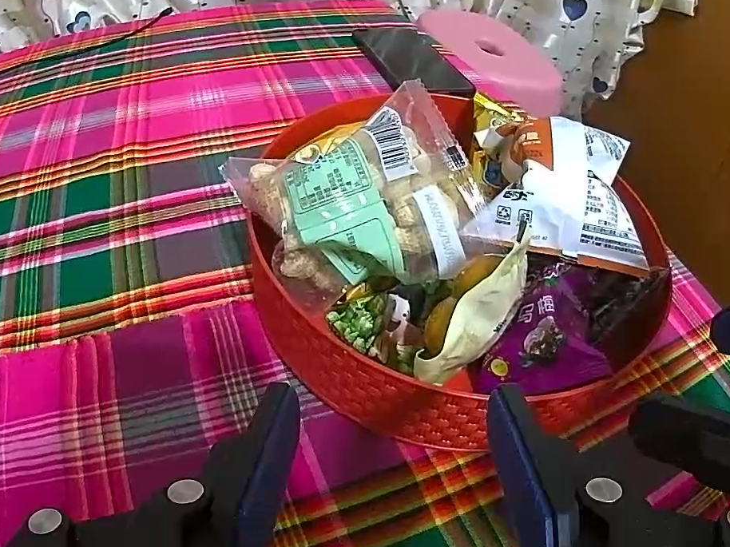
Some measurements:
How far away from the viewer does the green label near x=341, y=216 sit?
about 17.1 cm
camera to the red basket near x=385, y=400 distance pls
about 17.5 cm
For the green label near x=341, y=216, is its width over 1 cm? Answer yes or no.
yes
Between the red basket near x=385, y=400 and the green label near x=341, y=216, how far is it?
about 6.8 cm
